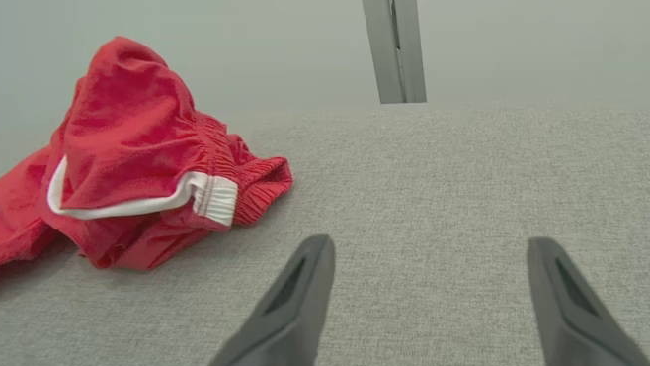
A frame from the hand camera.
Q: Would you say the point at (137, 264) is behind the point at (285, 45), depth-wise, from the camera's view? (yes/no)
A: No
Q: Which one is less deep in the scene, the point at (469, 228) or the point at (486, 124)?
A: The point at (469, 228)
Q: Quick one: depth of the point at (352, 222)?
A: 0.291 m
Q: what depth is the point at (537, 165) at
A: 0.302 m
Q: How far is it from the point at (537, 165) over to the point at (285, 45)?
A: 0.553 m
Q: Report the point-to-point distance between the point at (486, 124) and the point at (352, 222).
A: 0.154 m
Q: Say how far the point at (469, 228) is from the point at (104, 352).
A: 0.196 m
